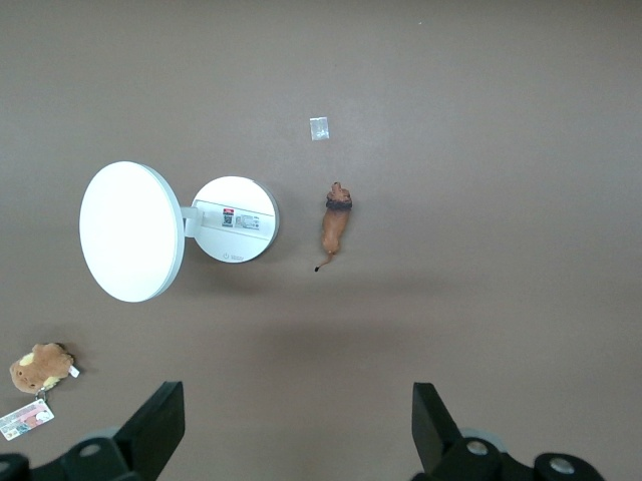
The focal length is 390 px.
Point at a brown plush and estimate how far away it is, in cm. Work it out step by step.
Pixel: (38, 371)
Edges: (29, 354), (54, 384)
Span in the image = sqrt((54 - 29)^2 + (384 - 354)^2) = 39 px
Actual span ≈ 5.7 cm
Depth = focal length * actual span / span in the image = 390 * 5.7 / 39 = 57.0 cm
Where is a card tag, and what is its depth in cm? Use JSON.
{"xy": [36, 413], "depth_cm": 60.3}
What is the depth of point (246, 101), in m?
0.536
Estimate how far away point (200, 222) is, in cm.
52.4
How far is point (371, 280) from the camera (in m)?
0.564
